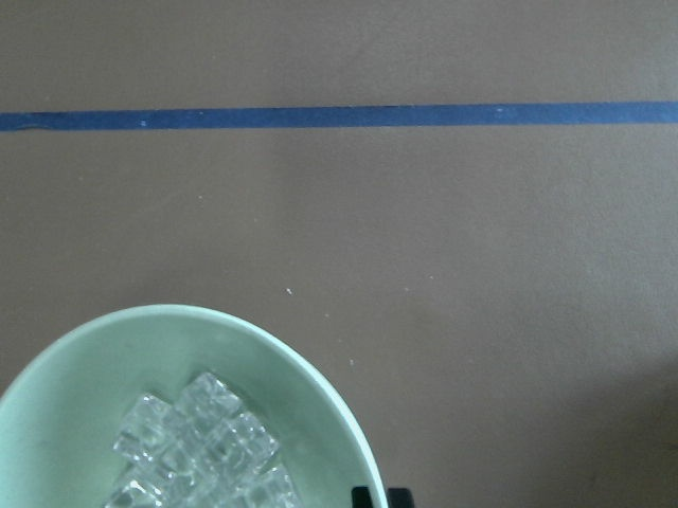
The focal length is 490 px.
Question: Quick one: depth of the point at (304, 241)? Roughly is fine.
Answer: 0.21m

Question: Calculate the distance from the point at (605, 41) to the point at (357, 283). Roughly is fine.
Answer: 0.16m

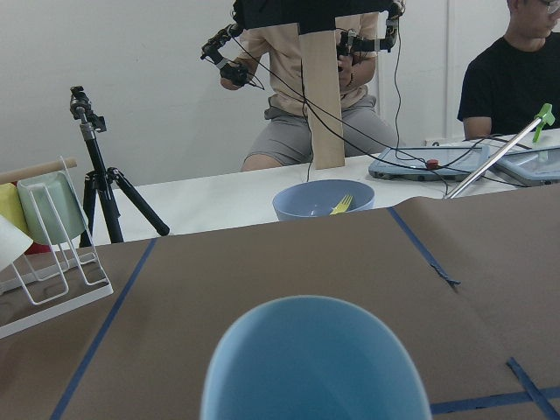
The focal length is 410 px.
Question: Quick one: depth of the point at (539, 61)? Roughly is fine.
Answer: 1.49m

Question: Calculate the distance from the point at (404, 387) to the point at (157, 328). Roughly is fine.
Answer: 0.35m

